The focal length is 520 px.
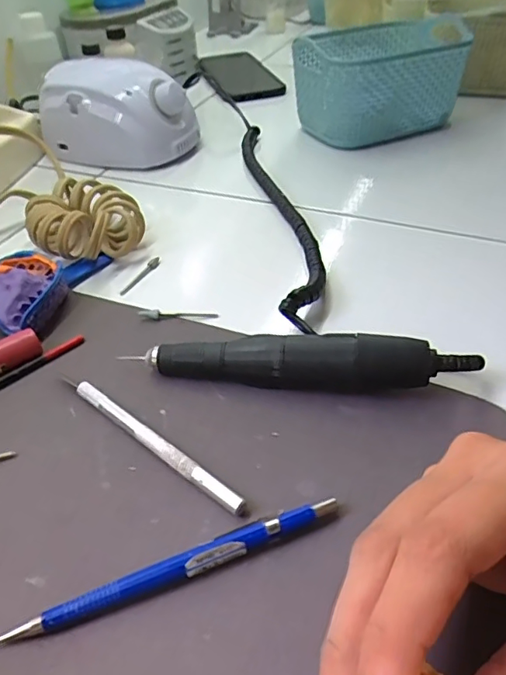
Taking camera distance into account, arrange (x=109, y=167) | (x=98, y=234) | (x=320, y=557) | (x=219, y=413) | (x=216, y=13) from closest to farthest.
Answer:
(x=320, y=557) < (x=219, y=413) < (x=98, y=234) < (x=109, y=167) < (x=216, y=13)

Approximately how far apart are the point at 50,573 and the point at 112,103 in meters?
0.416

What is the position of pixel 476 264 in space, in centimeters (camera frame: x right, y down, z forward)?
(17.8, -5.8, 41.9)

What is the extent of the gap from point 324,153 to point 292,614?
452mm

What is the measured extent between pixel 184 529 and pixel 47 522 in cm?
6.1

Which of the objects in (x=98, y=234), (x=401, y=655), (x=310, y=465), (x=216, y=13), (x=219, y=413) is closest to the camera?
(x=401, y=655)

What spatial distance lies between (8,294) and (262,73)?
0.544 m

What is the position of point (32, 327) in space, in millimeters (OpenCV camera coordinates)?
(-134, -6, 318)

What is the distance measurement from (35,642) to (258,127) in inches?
19.50

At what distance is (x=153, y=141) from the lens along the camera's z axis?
1.606ft

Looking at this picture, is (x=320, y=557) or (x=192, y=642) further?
(x=320, y=557)

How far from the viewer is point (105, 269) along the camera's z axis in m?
0.380

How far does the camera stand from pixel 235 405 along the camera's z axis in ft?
0.906

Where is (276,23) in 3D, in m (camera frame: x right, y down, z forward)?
(0.041, -0.540, 0.902)

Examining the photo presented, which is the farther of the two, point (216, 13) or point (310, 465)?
point (216, 13)

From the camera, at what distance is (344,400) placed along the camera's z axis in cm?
27.3

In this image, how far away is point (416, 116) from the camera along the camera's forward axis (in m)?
0.523

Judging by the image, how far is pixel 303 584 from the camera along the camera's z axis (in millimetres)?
207

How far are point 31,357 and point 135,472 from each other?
10.4 cm

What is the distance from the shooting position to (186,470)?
0.240 m

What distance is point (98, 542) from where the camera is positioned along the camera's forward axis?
0.730 ft

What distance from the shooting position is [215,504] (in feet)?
0.758

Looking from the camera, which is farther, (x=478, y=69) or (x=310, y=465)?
(x=478, y=69)
